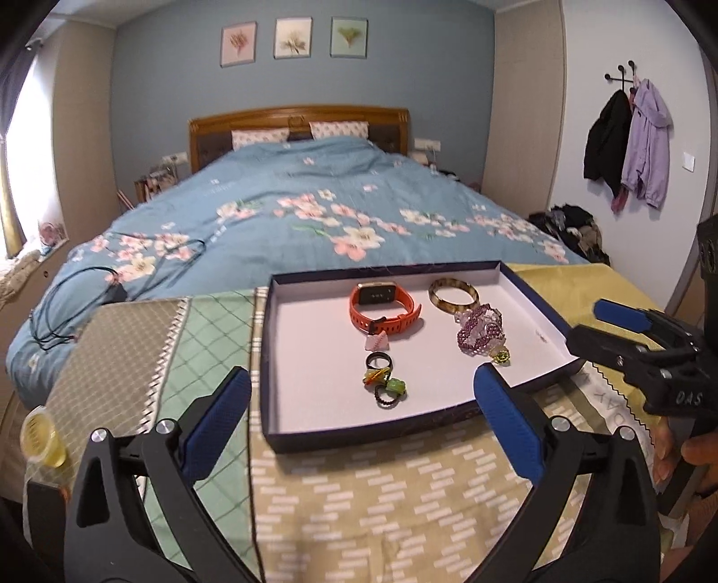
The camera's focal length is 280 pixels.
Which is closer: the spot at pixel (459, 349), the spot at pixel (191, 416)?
spot at pixel (191, 416)

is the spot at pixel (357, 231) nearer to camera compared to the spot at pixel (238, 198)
yes

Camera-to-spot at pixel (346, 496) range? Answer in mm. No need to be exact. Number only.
136

